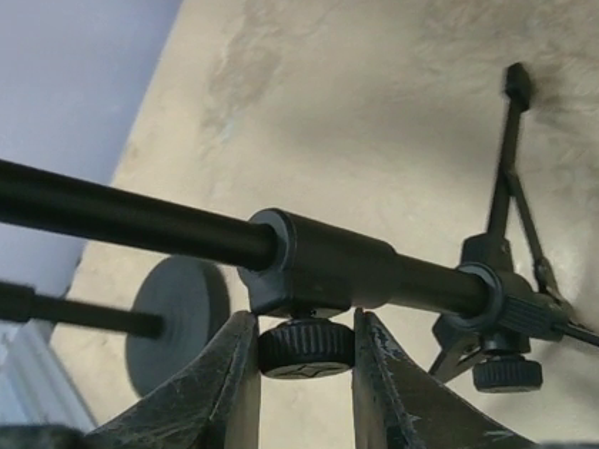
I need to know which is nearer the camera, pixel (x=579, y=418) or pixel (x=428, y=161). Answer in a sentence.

Comparing pixel (x=579, y=418) with pixel (x=428, y=161), the nearer to the camera is pixel (x=579, y=418).

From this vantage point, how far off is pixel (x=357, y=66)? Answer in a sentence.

The depth of pixel (x=357, y=66) is 375 mm.

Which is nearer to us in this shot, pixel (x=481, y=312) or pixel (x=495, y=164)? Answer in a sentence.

Between pixel (x=481, y=312) and pixel (x=495, y=164), the one closer to the camera is pixel (x=481, y=312).

